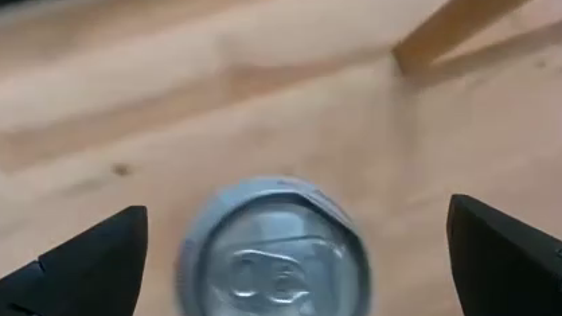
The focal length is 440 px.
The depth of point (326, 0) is 27 centimetres.
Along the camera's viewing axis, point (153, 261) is 24 centimetres out.
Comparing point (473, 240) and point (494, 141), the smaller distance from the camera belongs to point (473, 240).
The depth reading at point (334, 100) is 27 centimetres.
